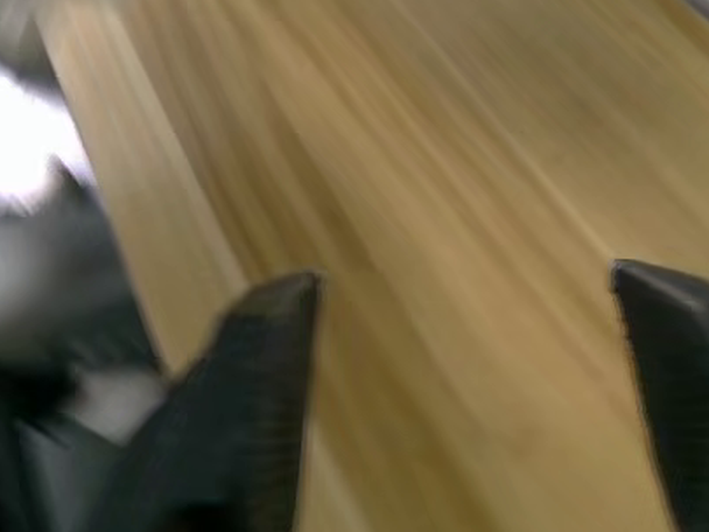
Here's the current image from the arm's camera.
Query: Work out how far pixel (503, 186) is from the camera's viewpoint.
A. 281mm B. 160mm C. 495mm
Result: A.
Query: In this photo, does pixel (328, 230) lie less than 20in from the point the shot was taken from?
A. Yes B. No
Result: A.
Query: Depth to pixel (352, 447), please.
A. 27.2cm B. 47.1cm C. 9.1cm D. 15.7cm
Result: A.
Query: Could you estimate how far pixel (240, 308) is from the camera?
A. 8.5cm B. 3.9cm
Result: A.
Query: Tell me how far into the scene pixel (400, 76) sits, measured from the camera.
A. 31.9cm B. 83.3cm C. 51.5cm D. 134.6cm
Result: A.
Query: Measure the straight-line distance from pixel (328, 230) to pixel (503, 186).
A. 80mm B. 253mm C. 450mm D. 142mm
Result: A.
